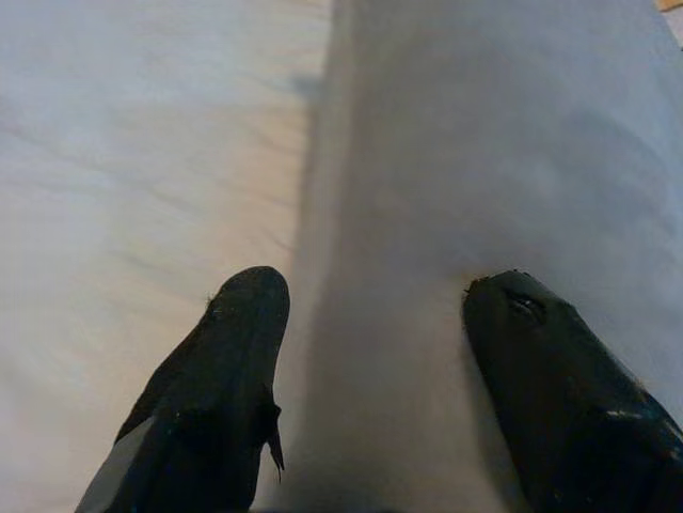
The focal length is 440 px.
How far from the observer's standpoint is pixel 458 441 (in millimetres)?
86

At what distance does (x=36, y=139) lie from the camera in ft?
1.090

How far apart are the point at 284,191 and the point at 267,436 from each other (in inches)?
10.67

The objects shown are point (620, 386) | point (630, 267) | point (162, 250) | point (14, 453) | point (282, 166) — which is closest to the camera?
point (620, 386)

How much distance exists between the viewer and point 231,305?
0.081 meters

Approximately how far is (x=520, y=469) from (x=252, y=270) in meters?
0.065

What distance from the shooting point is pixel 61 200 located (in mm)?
300

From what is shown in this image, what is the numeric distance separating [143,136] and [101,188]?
0.063 metres

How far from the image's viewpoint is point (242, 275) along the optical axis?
0.319 feet

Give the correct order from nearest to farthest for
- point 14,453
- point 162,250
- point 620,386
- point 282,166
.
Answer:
point 620,386, point 14,453, point 162,250, point 282,166

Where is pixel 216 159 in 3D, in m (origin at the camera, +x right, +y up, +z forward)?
(-0.104, 0.078, 0.345)

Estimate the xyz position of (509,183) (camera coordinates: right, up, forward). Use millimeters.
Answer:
(45, 20, 119)

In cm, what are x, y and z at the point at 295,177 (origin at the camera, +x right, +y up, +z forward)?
(-4.1, 6.3, 34.3)

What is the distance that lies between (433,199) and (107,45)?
1.445 feet

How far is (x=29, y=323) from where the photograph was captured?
0.244m

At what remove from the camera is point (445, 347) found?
0.327ft

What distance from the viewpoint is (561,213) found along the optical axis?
0.113 metres

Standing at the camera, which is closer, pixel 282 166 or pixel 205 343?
pixel 205 343

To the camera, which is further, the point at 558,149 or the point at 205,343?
the point at 558,149

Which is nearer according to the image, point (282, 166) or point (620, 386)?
point (620, 386)

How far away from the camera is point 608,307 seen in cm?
10.5

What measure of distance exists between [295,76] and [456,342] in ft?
1.292

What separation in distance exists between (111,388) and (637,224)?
0.245 meters
